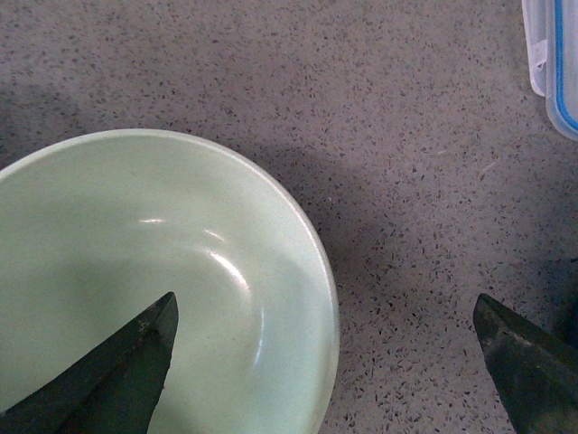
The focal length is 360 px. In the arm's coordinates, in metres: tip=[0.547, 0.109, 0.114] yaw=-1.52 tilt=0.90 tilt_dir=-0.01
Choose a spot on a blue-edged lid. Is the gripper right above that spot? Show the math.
Blue-edged lid: at (553, 63)
Going straight down, the gripper lands at: (306, 312)
Offset right in the image ≈ 0.159 m
Offset up in the image ≈ 0.157 m
Image right, in the arm's axes = (cos(yaw), sin(yaw)) = (cos(-1.52), sin(-1.52)) = (0.051, -0.999)
Image up, in the arm's axes = (-sin(yaw), cos(yaw)) = (0.999, 0.051)
Move = offset right × image right + offset up × image up = 0.159 × (0.051, -0.999) + 0.157 × (0.999, 0.051) = (0.165, -0.151) m
Target = tip + move = (0.547, 0.109) + (0.165, -0.151) = (0.712, -0.042) m
Length of the move = √(0.165² + (-0.151)²) = 0.224 m
Lined up (within 0.02 m)? 0.224 ≥ 0.02, so no
